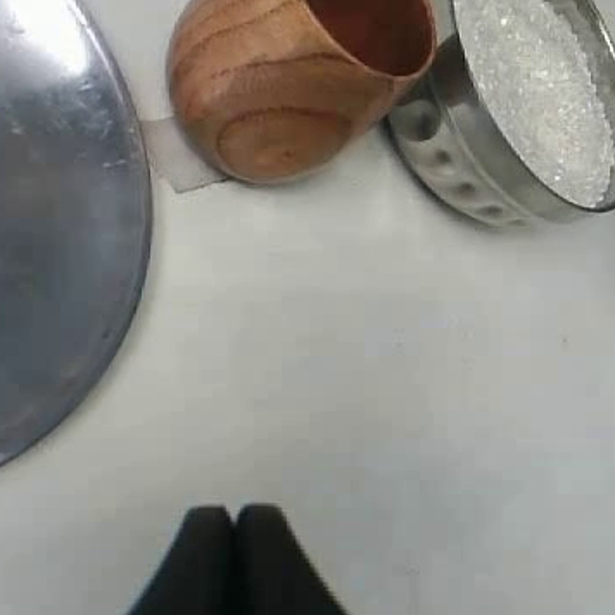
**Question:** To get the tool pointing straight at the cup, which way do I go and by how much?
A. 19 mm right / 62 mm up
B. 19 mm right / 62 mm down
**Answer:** A.

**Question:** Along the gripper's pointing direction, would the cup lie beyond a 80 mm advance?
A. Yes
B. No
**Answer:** A.

